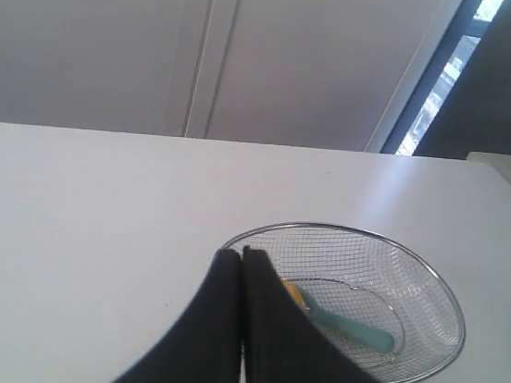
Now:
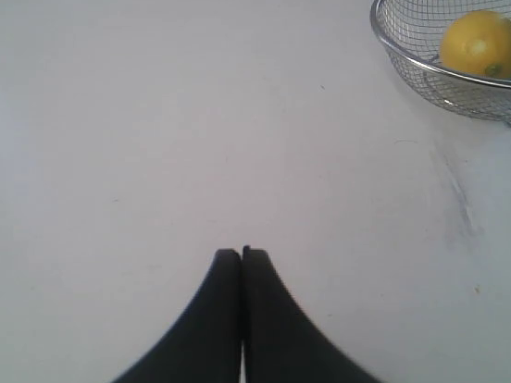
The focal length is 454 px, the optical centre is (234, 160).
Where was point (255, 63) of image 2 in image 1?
[118, 268]
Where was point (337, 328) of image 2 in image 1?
out of view
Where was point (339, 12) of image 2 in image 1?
[198, 222]
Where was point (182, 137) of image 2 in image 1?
[36, 351]
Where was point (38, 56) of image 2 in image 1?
out of view
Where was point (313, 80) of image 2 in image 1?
[159, 300]
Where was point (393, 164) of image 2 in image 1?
out of view
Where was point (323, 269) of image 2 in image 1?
out of view
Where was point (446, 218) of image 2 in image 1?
out of view
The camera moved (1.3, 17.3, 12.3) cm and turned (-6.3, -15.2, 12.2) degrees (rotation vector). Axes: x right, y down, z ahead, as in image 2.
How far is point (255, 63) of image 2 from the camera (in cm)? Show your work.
Same point in image 1: (118, 268)
Lens distortion: small
Without the rotation = (118, 268) rotated by (6.3, 15.2, -12.2) degrees = (260, 223)
Disparity in y = 223 - 63 = 160 px
Pixels from centre = 223 - 160 = 63 px
Depth = (focal length * move down - pixels from centre * move ahead) / disparity = (454 * 17.3 - 63 * 12.3) / 160 = (7854.2 - 774.9) / 160 = 7079.3 / 160 = 44.2 cm
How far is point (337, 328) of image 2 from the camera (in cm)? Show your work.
Same point in image 1: out of view, so can't triangulate
Depth by eye: about 23.2 cm
